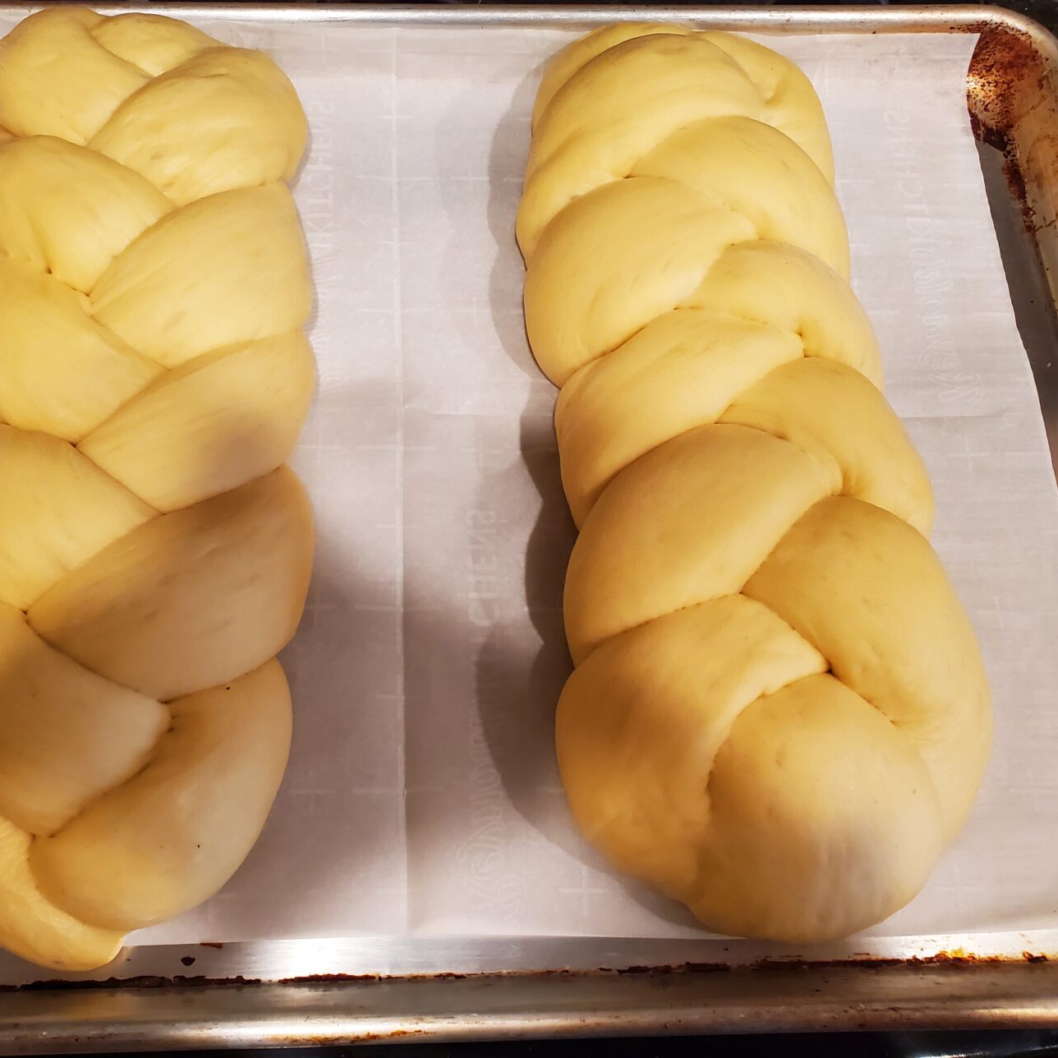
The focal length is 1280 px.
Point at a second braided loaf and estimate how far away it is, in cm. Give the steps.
Location: (733, 503)
Edges: (650, 24), (821, 939)
Size in pixels = sqrt((821 - 650)^2 + (939 - 24)^2) = 931 px
Physical size: about 27.6 cm
Depth = focal length * physical size / size in pixels = 1280 * 27.6 / 931 = 37.9 cm
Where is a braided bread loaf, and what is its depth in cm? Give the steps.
Location: (116, 489)
Edges: (76, 962), (155, 16)
Size in pixels = sqrt((155 - 76)^2 + (962 - 16)^2) = 949 px
Physical size: about 28.4 cm
Depth = focal length * physical size / size in pixels = 1280 * 28.4 / 949 = 38.3 cm
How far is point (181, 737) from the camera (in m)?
0.366
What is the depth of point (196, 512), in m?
0.384
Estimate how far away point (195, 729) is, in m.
0.367
